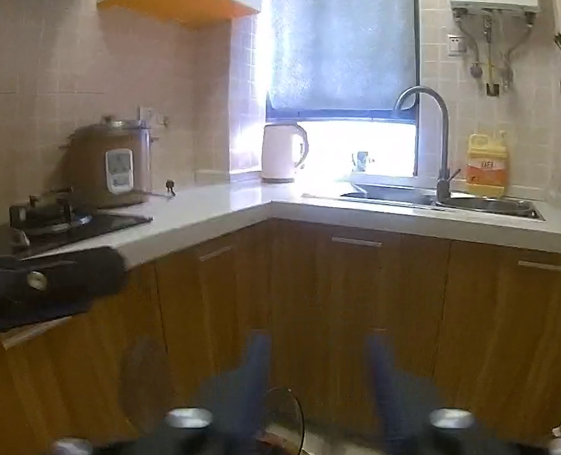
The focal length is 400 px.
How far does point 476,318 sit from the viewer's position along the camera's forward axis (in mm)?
903

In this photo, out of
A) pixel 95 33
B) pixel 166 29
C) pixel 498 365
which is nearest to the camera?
pixel 498 365

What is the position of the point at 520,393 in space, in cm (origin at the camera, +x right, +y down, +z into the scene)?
(65.7, 45.7, 87.2)

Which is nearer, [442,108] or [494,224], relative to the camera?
[494,224]

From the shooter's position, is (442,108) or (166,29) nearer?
(442,108)

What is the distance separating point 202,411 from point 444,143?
4.330 ft

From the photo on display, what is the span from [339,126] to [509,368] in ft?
3.742

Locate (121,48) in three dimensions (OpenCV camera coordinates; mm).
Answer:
(-578, -639, 1226)

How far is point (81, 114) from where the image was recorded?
1.139m

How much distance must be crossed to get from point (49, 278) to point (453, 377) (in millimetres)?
1093

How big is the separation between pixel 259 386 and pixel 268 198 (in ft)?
3.525

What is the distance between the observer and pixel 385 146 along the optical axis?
153.5 cm

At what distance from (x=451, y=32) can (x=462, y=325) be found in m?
1.082

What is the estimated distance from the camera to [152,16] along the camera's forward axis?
1.309 m

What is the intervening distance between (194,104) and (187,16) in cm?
38.6

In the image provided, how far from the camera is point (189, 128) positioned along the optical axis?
1.590 m

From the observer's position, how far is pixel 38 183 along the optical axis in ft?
3.400

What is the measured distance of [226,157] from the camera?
1573 millimetres

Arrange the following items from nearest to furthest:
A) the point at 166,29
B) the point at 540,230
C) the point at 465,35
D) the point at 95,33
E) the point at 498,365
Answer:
the point at 540,230, the point at 498,365, the point at 95,33, the point at 465,35, the point at 166,29

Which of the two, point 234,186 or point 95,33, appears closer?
point 95,33

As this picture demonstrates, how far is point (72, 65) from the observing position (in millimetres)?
1071

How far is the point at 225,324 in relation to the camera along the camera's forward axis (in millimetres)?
1011

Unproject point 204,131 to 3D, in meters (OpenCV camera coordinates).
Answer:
(-0.320, -0.400, 1.598)
